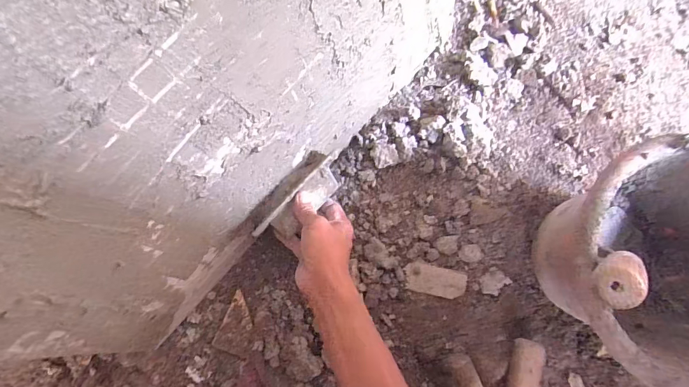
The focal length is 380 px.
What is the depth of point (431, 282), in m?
0.495
